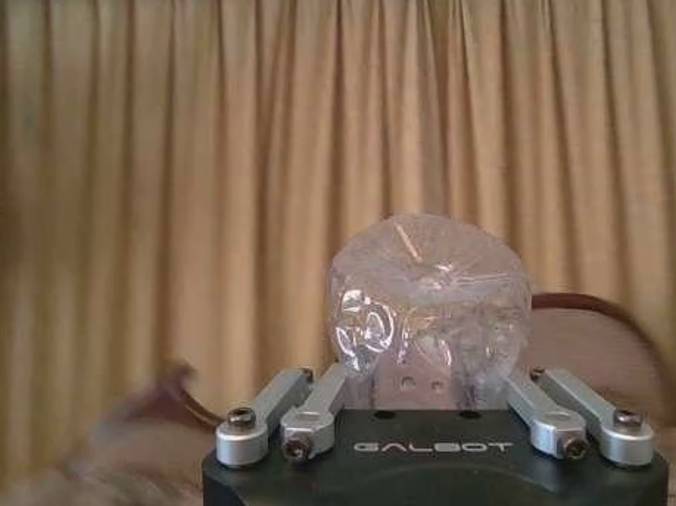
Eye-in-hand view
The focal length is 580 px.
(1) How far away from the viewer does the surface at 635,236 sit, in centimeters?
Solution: Approximately 205.3 centimeters
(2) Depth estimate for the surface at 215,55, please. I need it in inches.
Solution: Approximately 91.4 inches
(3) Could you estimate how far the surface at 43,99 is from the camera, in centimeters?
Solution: Approximately 241.0 centimeters
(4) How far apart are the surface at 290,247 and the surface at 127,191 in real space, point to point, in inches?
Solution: Approximately 27.3 inches
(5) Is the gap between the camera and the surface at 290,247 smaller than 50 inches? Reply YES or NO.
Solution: NO
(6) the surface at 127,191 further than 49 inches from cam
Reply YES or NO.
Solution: YES
